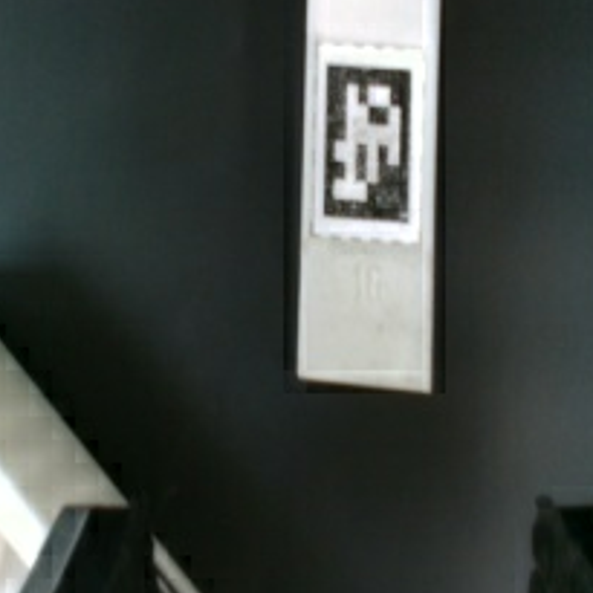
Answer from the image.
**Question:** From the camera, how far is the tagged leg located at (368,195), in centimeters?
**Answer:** about 10.4 centimeters

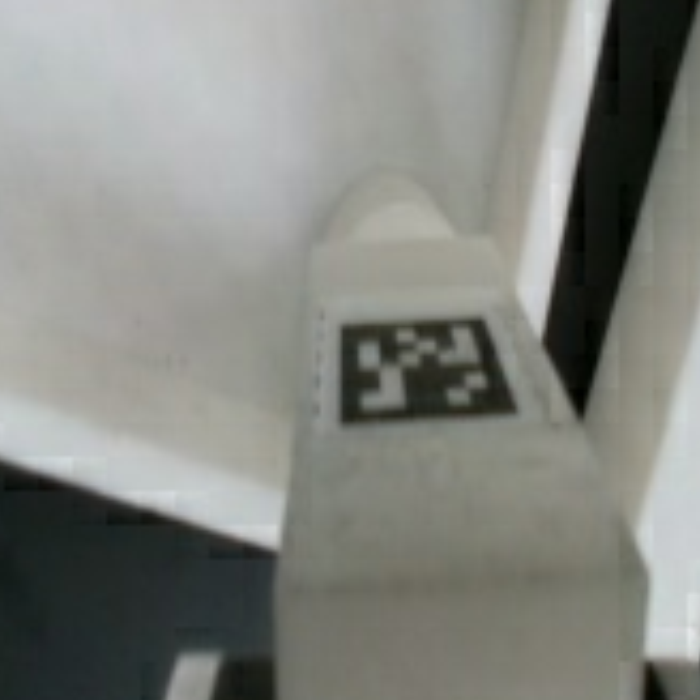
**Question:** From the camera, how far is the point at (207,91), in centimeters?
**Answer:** about 14.2 centimeters

